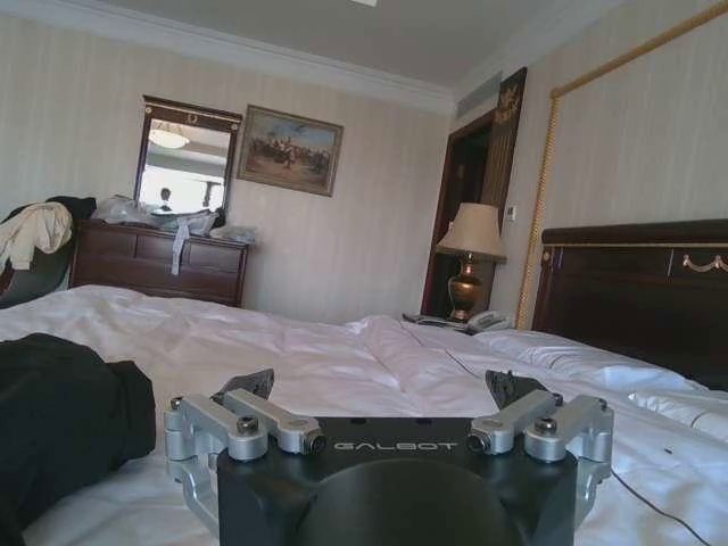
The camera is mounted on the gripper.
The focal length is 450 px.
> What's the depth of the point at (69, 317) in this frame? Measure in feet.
approx. 4.0 feet
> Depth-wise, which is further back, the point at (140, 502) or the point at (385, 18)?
the point at (385, 18)
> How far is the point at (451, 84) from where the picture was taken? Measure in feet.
approx. 12.8 feet
